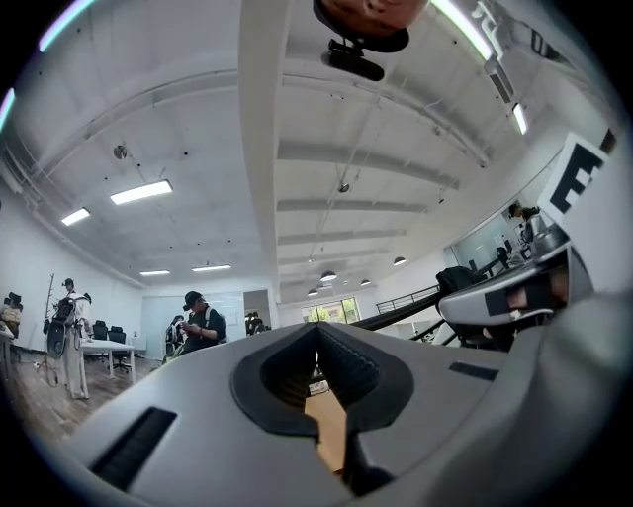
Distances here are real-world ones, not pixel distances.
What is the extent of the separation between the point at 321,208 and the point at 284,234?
163.4cm

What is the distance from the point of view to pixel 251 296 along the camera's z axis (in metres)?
5.421

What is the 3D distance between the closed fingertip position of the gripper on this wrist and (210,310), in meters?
2.171

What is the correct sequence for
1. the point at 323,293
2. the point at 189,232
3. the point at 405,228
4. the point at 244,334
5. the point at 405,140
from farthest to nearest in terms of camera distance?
the point at 323,293
the point at 405,228
the point at 244,334
the point at 189,232
the point at 405,140

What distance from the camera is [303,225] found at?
4.600 meters

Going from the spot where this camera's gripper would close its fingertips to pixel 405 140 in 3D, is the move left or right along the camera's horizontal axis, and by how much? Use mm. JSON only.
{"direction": "right", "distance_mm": 1816}

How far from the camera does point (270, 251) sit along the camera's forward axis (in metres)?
2.227

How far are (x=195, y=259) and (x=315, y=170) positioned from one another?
5227 mm

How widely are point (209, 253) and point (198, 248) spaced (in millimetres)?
514

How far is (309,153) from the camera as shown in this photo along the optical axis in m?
2.396

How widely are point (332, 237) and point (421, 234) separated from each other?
4.088 meters

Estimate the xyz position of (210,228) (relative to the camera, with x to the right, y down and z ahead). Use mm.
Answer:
(-2999, -673, 3690)

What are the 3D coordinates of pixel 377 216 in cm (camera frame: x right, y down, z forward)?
(212.2, -124.1, 490.9)

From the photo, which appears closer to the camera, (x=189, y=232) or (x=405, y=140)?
(x=405, y=140)

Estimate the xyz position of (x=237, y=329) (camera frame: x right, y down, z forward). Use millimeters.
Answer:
(-2845, 2810, 4719)

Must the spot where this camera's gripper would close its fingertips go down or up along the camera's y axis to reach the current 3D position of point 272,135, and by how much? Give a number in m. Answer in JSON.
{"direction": "up", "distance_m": 0.790}

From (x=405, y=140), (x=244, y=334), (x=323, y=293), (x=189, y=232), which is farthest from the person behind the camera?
(x=323, y=293)

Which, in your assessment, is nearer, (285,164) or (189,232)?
(285,164)

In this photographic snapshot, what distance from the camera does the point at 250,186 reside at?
1.101 m

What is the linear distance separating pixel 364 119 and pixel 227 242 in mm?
4841

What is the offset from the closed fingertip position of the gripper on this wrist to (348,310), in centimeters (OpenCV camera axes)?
(177.5, 317.1, 771.7)

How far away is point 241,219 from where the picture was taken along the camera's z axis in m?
3.731

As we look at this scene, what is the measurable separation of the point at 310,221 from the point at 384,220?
2831 mm

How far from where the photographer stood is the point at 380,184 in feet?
11.854

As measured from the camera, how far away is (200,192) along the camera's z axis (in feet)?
8.568

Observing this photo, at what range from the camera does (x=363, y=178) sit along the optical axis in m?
3.341
